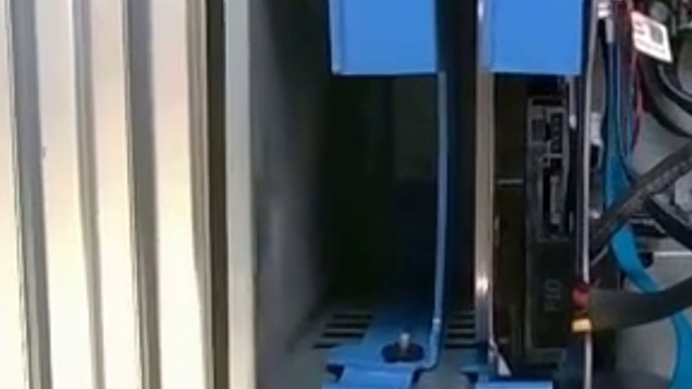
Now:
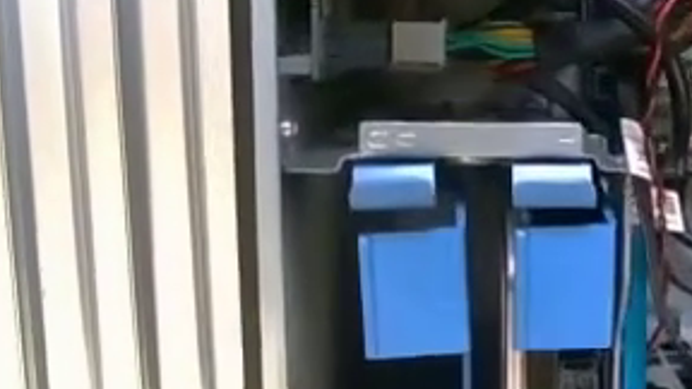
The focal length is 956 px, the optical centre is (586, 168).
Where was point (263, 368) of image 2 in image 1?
[228, 63]
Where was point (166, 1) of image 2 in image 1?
out of view
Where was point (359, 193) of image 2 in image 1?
out of view
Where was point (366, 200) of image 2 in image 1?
out of view
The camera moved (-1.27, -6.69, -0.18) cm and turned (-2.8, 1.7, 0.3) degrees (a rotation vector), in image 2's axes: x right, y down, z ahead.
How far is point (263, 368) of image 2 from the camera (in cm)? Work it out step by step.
Same point in image 1: (228, 63)
Lens distortion: small
With the camera's turn undone = (228, 63) rotated by (2.8, -1.7, -0.3) degrees = (192, 16)
Disparity in y = 16 - 368 = -352 px
Pixels from centre = 16 - 168 = -152 px
Depth = (focal length * move down - pixels from centre * move ahead) / disparity = (956 * (-6.69) - (-152) * (-0.18)) / (-352) = (-6395.64 - 27.36) / (-352) = -6423 / (-352) = 18.2 cm
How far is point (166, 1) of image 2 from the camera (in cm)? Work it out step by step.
Same point in image 1: out of view, so can't triangulate
Estimated depth ~ 32.2 cm
